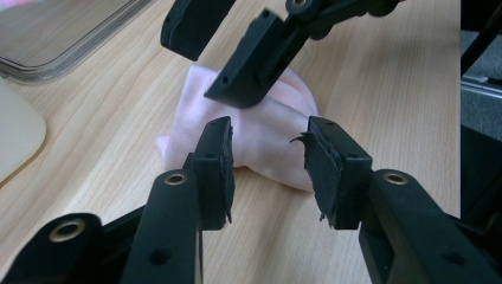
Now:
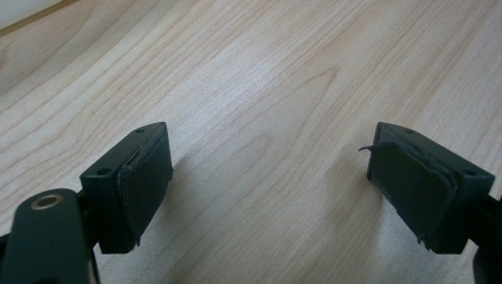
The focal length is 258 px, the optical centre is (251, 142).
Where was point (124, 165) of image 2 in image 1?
on the gripper
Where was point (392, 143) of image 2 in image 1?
on the gripper
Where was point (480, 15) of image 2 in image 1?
[260, 264]
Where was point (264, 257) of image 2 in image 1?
out of view
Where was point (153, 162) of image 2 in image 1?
on the gripper
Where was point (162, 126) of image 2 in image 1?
on the gripper
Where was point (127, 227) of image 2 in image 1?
on the gripper
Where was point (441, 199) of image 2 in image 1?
on the gripper
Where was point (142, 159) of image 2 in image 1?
on the gripper
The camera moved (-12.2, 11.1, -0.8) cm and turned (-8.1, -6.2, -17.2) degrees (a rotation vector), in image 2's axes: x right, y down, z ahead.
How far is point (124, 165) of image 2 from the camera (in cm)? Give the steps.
In image 1: it moves with the camera, so can't triangulate
Estimated depth ≈ 6.3 cm
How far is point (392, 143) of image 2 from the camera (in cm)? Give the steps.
In image 1: it moves with the camera, so can't triangulate
Estimated depth ≈ 7.1 cm
